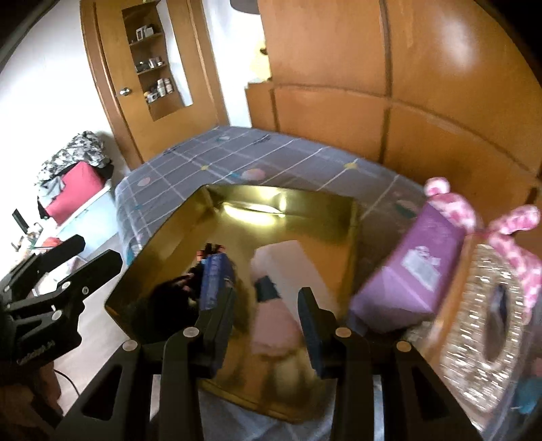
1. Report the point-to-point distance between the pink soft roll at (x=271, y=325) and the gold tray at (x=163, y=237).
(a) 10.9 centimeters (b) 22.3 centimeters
(b)
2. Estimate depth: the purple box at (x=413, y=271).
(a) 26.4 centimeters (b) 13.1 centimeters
(b)
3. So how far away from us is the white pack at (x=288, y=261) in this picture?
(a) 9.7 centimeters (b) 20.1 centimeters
(b)
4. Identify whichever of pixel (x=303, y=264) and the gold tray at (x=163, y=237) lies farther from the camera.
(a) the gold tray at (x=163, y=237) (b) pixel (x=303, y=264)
(a)
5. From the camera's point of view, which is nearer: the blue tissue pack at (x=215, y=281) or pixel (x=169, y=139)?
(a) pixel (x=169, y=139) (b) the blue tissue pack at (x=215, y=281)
(b)
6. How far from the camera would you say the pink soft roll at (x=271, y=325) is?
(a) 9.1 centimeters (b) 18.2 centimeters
(b)
